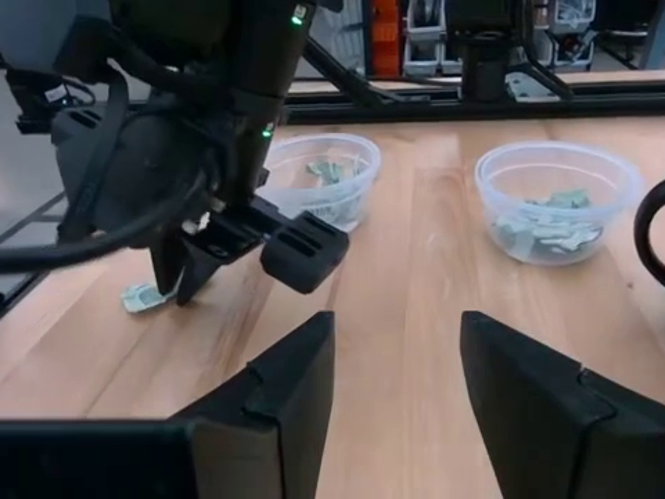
depth check: the point at 546,144 vs the point at 570,424, which is farther Answer: The point at 546,144
depth check: the point at 539,165 vs the point at 39,391, which is farther Answer: The point at 539,165
depth check: the point at 517,463 vs the point at 629,54, which is farther Answer: The point at 629,54
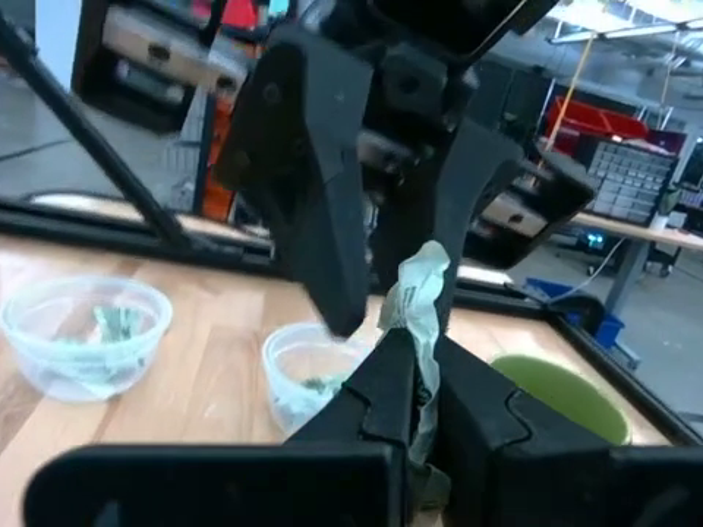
depth check: the point at 245,154 vs the point at 337,498, which is farther Answer: The point at 245,154
depth check: the point at 183,293 vs the point at 246,161, which is farther Answer: The point at 183,293
depth check: the point at 295,189 vs the point at 586,327, which is farther Answer: The point at 586,327
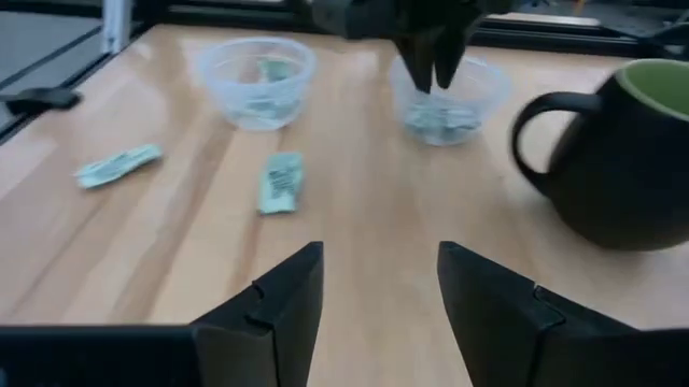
depth check: the point at 283,25 vs the point at 243,120, which is farther Answer: The point at 283,25
depth check: the point at 85,163 vs the point at 424,254, which is farther Answer: The point at 85,163
depth check: the point at 79,30 vs the point at 361,138, which is farther Answer: The point at 79,30
